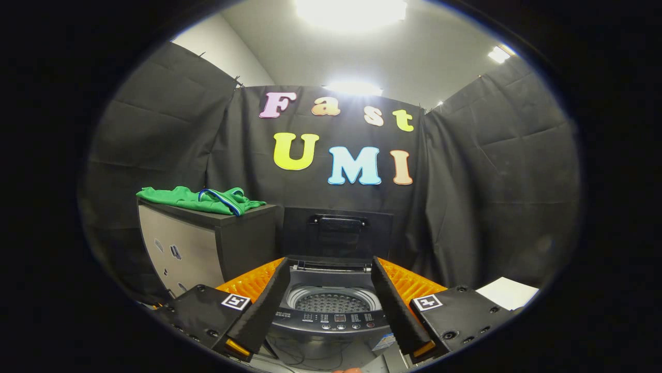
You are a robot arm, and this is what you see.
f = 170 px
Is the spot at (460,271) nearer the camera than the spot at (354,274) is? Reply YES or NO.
NO

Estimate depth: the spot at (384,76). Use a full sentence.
The photo places the spot at (384,76) at a depth of 202.8 centimeters.

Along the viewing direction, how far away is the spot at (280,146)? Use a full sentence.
Along the camera's viewing axis, the spot at (280,146) is 110.6 centimeters out.

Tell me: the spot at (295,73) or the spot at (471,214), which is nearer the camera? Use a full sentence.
Between the spot at (295,73) and the spot at (471,214), the one that comes first in depth is the spot at (471,214).

